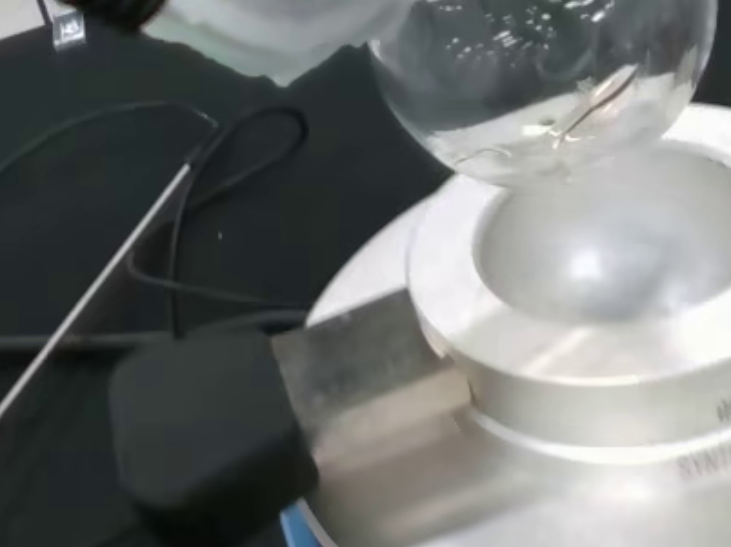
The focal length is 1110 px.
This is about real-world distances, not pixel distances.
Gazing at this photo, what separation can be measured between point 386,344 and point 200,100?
368 millimetres

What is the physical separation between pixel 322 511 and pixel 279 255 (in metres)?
0.236

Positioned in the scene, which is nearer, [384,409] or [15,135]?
[384,409]

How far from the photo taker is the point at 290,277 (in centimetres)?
41.6

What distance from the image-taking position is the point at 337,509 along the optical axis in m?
0.200

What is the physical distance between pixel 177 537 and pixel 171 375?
0.102 feet

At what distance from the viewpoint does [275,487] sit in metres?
0.187

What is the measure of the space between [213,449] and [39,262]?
0.307 metres

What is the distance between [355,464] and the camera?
203 millimetres

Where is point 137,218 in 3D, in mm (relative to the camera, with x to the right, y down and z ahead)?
(-96, -23, 476)

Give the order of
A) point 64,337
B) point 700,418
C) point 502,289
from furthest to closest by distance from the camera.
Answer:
1. point 64,337
2. point 502,289
3. point 700,418

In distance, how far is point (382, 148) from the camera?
0.470m

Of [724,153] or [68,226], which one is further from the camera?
[68,226]

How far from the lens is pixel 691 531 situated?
177 mm

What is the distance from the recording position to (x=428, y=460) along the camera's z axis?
7.95 inches

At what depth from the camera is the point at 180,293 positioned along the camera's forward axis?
1.388ft

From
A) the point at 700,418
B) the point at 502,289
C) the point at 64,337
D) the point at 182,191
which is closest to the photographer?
the point at 700,418

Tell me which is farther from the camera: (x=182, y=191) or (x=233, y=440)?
(x=182, y=191)

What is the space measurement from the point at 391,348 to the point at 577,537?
4.5 cm

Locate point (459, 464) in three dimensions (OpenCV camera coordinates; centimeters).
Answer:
(1.7, 3.5, 19.9)

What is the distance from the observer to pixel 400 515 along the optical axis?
0.195 metres

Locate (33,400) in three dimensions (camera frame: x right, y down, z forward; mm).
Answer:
(-118, 46, 399)

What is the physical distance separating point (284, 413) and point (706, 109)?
104 mm
